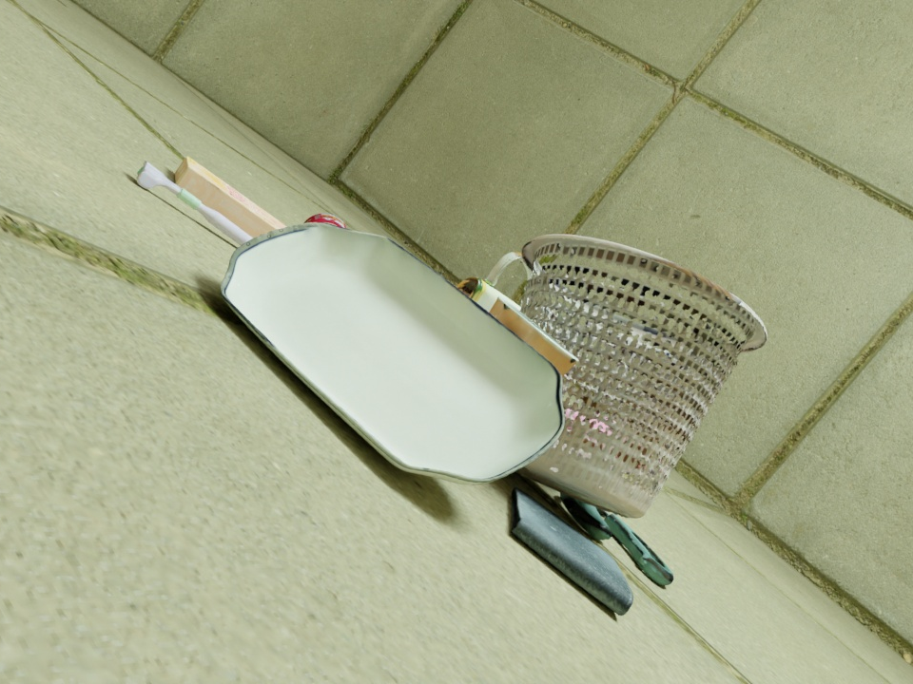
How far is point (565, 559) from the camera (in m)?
0.64
